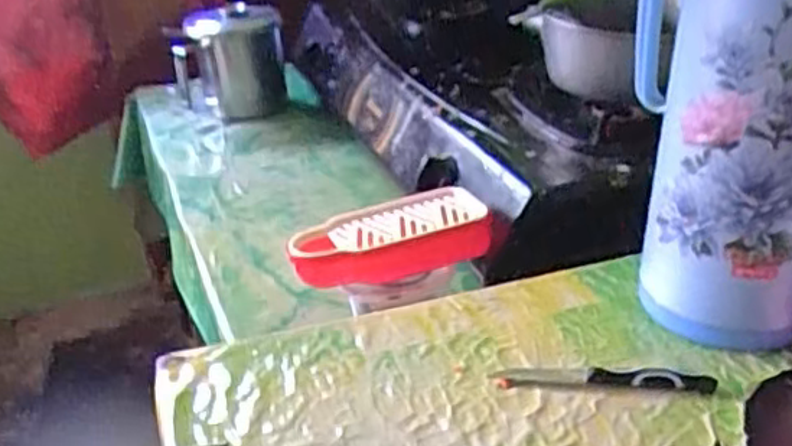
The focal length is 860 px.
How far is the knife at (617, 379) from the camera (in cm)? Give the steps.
Opposite edges: (493, 374), (717, 383)
Real size across the view ~ 15.8 cm
Size in pixels = sqrt((717 - 493)**2 + (383 - 374)**2) = 224 px
Depth = focal length * real size / size in pixels = 860 * 15.8 / 224 = 60.7 cm
